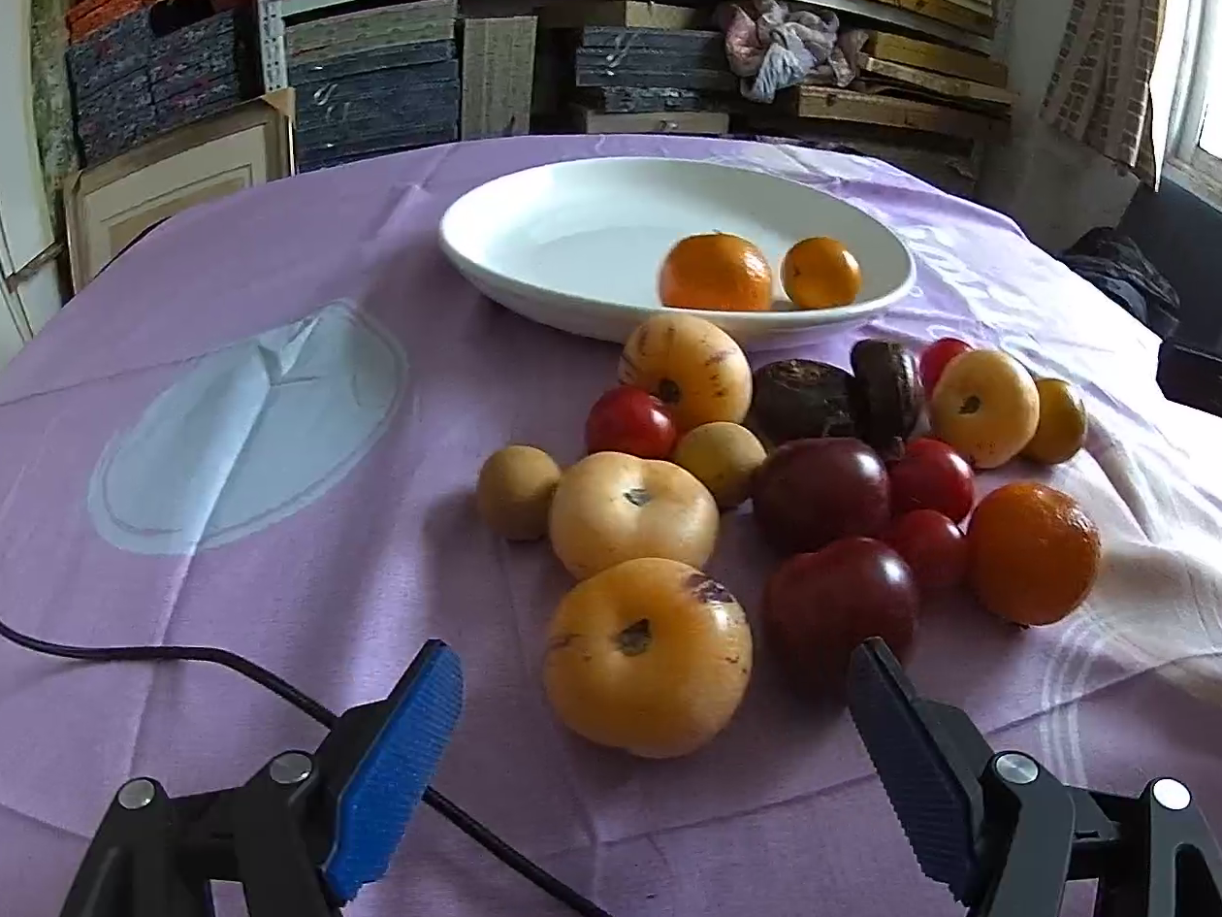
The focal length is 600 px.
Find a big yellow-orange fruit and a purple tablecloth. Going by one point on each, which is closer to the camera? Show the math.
Big yellow-orange fruit: pixel (646, 657), depth ≈ 11.7 cm
Purple tablecloth: pixel (199, 333), depth ≈ 27.3 cm
Comparison: 11.7 < 27.3
Closer: big yellow-orange fruit
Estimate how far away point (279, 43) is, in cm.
84.1
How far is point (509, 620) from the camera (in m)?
0.16
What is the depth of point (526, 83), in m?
1.14
